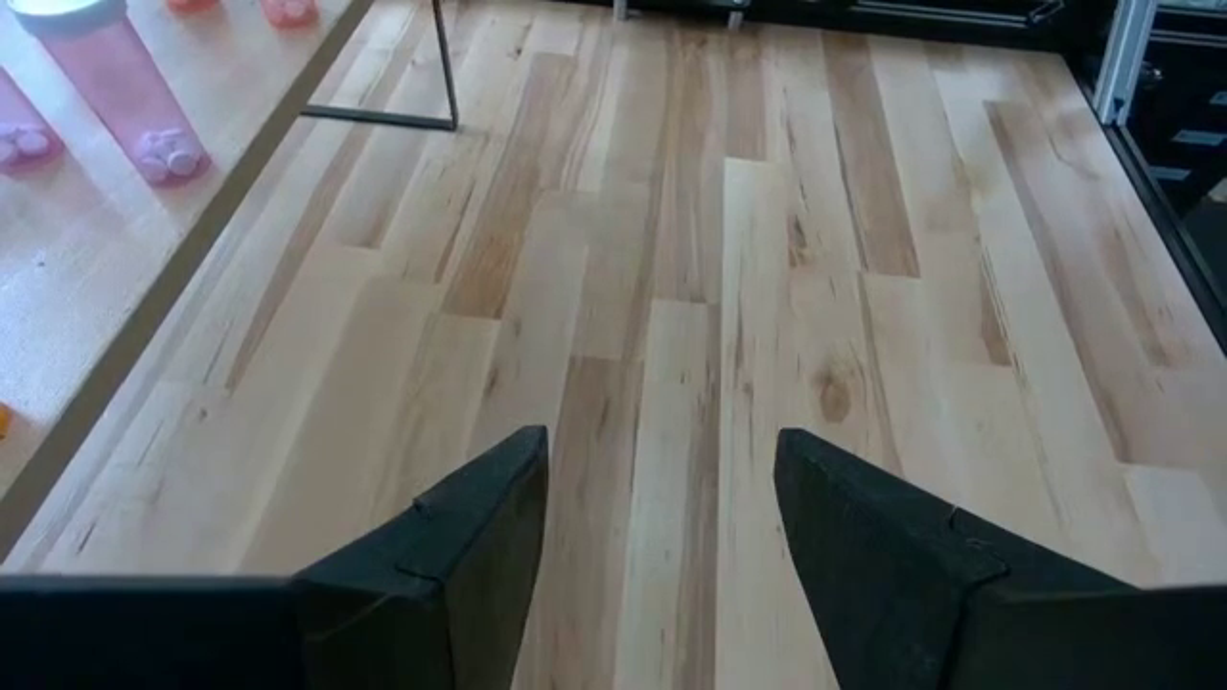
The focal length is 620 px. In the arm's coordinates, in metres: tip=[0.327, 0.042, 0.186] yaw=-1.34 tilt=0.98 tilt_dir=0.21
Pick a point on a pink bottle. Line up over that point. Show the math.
Pink bottle: pixel (112, 60)
Spot straight below the gripper: (625, 665)
Offset right in the image ≈ -0.165 m
Offset up in the image ≈ 0.133 m
Image right, in the arm's axes = (cos(yaw), sin(yaw)) = (cos(-1.34), sin(-1.34)) = (0.229, -0.973)
Image up, in the arm's axes = (-sin(yaw), cos(yaw)) = (0.973, 0.229)
Move = offset right × image right + offset up × image up = -0.165 × (0.229, -0.973) + 0.133 × (0.973, 0.229) = (0.092, 0.191) m
New position = tip + move = (0.327, 0.042) + (0.092, 0.191) = (0.419, 0.233) m
Length of the move = √(0.092² + 0.191²) = 0.212 m
Lined up before the move (within 0.02 m)? 0.212 ≥ 0.02, so no
